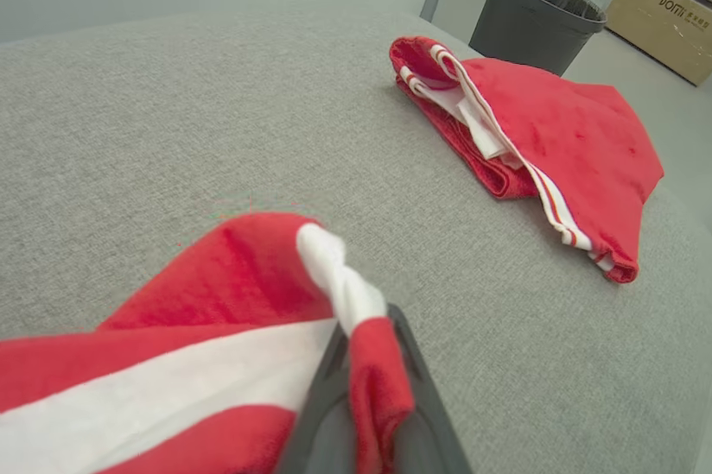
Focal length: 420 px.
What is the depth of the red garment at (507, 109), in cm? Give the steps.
Real size: about 22.2 cm
Opposite edges: (406, 37), (642, 205)
Size in pixels = sqrt((642 - 406)^2 + (205 - 37)^2) = 290 px
Depth = focal length * real size / size in pixels = 420 * 22.2 / 290 = 32.2 cm
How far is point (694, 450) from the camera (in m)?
0.24
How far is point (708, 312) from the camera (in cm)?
30.9
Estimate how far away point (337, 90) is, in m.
0.30
